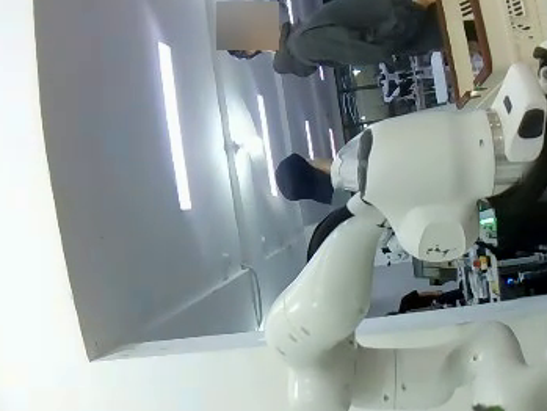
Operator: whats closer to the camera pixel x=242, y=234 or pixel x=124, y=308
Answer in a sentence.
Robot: The nearer one is pixel x=124, y=308.
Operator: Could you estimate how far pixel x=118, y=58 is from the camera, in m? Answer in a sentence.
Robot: The depth is 2.81 m.
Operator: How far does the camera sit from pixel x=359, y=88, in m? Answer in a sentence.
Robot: I'd say 7.17 m.
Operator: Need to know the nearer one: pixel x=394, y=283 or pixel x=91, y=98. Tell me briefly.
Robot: Looks like pixel x=91, y=98.
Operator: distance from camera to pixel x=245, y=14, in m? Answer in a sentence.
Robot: Pixel x=245, y=14 sits about 2.21 m away.
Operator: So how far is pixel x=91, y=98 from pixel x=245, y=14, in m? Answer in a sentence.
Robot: My estimate is 0.84 m.
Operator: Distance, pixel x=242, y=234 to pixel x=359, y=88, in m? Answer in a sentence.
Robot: It comes to 3.79 m.
